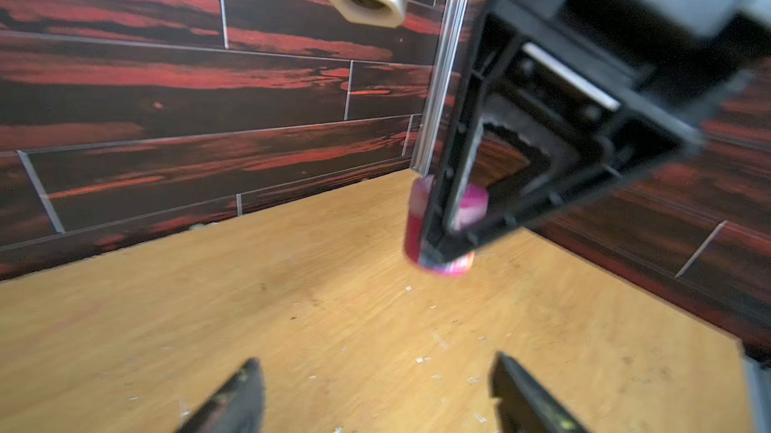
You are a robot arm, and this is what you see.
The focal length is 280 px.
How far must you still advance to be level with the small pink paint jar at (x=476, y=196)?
Approximately 5 cm

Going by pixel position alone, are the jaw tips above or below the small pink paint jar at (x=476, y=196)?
Below

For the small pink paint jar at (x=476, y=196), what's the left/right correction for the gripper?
4 cm right

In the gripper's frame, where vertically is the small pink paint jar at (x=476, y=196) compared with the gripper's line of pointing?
4 cm up

